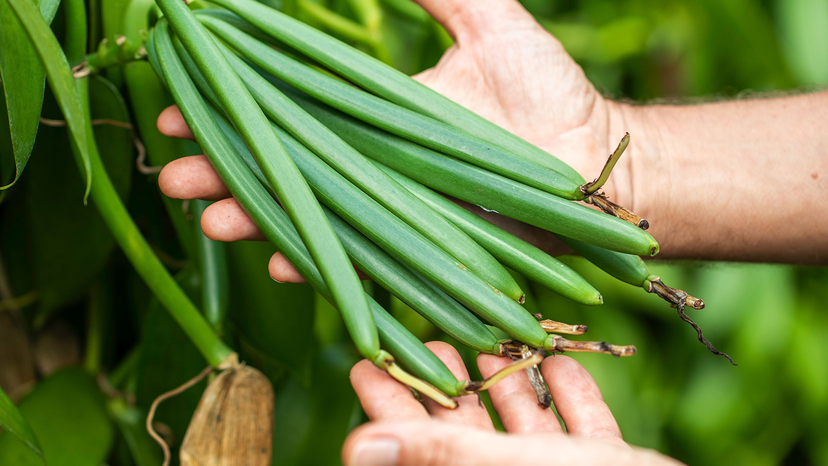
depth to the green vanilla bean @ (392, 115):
10.1 in
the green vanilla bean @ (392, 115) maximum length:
6.1 in
